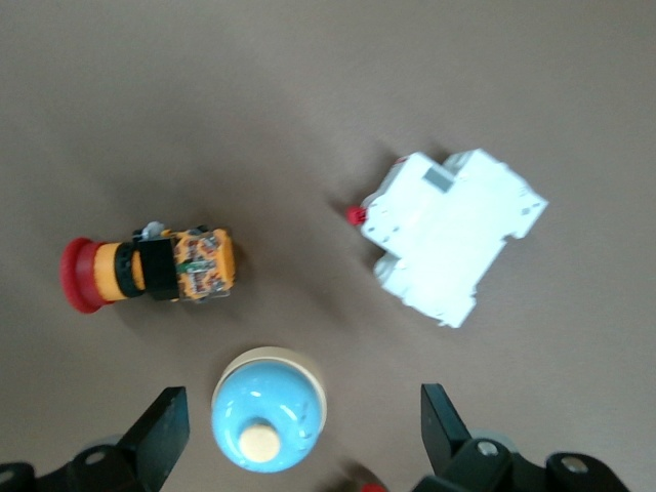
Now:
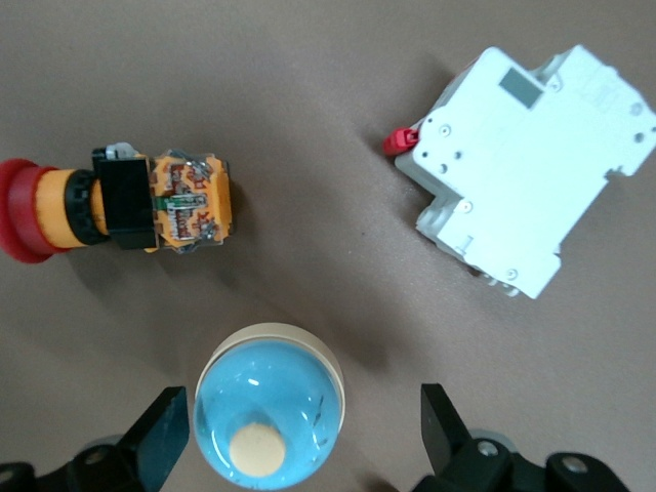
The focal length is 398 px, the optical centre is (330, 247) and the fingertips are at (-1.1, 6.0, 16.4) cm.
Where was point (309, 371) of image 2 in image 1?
[297, 384]
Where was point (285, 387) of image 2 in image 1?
[279, 397]
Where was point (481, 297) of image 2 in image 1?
[427, 322]
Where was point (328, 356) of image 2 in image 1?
[311, 370]
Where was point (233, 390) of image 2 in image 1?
[240, 400]
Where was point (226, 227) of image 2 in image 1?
[230, 280]
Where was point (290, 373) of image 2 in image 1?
[282, 386]
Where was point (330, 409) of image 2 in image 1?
[313, 411]
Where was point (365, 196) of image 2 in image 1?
[335, 249]
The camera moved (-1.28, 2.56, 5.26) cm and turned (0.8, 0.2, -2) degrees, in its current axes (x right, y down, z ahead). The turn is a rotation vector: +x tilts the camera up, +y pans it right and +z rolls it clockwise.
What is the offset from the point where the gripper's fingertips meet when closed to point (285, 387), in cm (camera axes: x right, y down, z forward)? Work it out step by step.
Match in image 1: (279, 397)
Lens distortion: small
Without the rotation = (279, 397) rotated by (-0.8, -0.2, 2) degrees = (272, 402)
Disparity in y = 402 - 387 = 15 px
Pixels from centre = 402 - 247 = 155 px
Depth = (focal length × move down - pixels from centre × move ahead) / disparity = (398 × 2.56 - 155 × 5.26) / 15 = (1018.88 - 815.3) / 15 = 203.58 / 15 = 13.6 cm
Right of the camera = (x - centre x) × depth / focal length = (285 - 330) × 13.6 / 398 = -1.5 cm
Down from the camera = (y - centre y) × depth / focal length = (387 - 247) × 13.6 / 398 = 4.8 cm
Offset = (right, down, depth) - fingertips = (-1.5, 4.8, 13.6) - (-1.1, 6.0, 16.4) = (-0.4, -1.2, -2.8) cm
If I closed now, would that point be between the fingertips? maybe
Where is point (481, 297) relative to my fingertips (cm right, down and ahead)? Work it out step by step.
Match in image 1: (427, 322)
Lens distortion: small
Without the rotation = (427, 322) rotated by (-0.8, -0.2, 2) degrees = (423, 331)
Disparity in x = 423 - 481 = -58 px
Pixels from centre = 423 - 330 = 93 px
Depth = (focal length × move right - pixels from centre × move ahead) / disparity = (398 × (-1.28) - 93 × 5.26) / (-58) = (-509.44 - 489.18) / (-58) = -998.62 / (-58) = 17.2 cm
Right of the camera = (x - centre x) × depth / focal length = (481 - 330) × 17.2 / 398 = 6.5 cm
Down from the camera = (y - centre y) × depth / focal length = (297 - 247) × 17.2 / 398 = 2.2 cm
Offset = (right, down, depth) - fingertips = (6.5, 2.2, 17.2) - (-1.1, 6.0, 16.4) = (7.6, -3.8, 0.8) cm
If I closed now, would that point be between the fingertips? no
